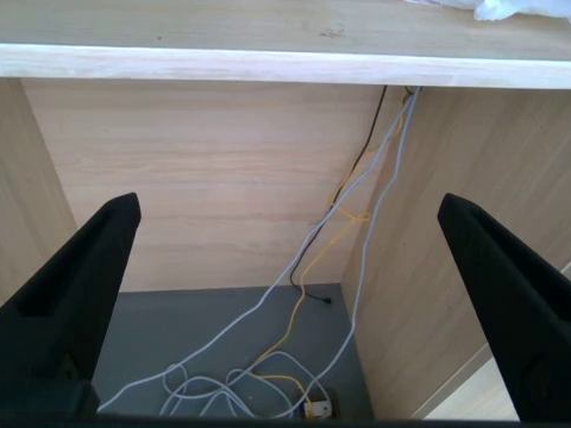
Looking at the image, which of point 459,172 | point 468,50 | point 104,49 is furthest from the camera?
point 459,172

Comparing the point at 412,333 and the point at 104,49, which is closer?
the point at 104,49

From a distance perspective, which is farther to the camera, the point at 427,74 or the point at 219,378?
the point at 219,378

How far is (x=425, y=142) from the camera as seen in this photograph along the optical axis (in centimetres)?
76.8

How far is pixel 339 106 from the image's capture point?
31.92 inches

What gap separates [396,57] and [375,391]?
95.4 cm

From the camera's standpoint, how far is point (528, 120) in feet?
1.764

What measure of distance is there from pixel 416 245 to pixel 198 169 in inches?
19.50

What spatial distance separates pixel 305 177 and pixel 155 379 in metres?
0.654

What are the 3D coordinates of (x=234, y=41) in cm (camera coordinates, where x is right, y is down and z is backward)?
(-3.1, -10.3, -23.4)

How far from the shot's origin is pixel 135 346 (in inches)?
41.25

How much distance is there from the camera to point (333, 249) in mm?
1130

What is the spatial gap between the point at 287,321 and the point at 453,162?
0.672 m

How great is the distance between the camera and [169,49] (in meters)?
0.226

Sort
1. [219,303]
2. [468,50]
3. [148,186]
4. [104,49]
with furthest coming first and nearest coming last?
[219,303]
[148,186]
[468,50]
[104,49]

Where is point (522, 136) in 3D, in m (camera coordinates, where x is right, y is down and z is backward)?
(0.318, -0.104, -0.546)

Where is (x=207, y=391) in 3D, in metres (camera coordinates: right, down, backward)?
(-0.204, 0.466, -1.001)

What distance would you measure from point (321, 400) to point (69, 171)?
0.836 meters

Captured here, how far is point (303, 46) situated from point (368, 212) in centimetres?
81.9

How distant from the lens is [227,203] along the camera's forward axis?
37.84 inches

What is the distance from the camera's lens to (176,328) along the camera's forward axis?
109.2 centimetres

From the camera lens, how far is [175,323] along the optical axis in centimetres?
109.9

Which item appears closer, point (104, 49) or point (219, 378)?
point (104, 49)
